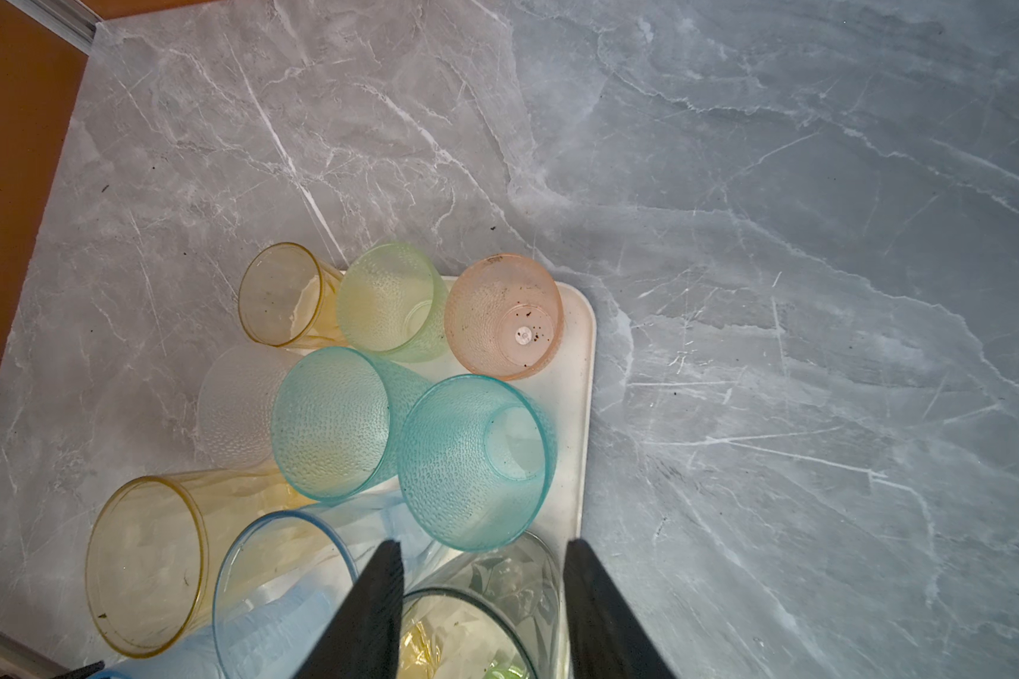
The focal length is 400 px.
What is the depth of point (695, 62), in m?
0.32
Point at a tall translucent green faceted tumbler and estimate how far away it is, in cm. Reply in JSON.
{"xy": [394, 290], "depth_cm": 26.3}
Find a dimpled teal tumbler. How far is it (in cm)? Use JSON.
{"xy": [477, 438], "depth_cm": 19.9}
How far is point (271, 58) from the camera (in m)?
0.45
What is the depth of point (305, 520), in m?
0.19
